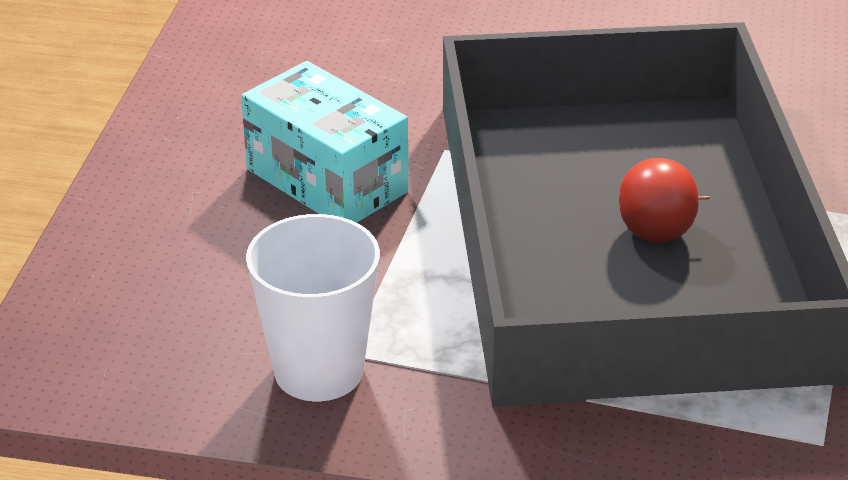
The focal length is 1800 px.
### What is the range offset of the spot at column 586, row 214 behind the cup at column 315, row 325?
0.23 m

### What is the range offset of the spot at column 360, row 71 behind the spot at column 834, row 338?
0.36 m

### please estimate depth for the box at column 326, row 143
1.40 m

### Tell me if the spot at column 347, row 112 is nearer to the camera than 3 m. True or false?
True

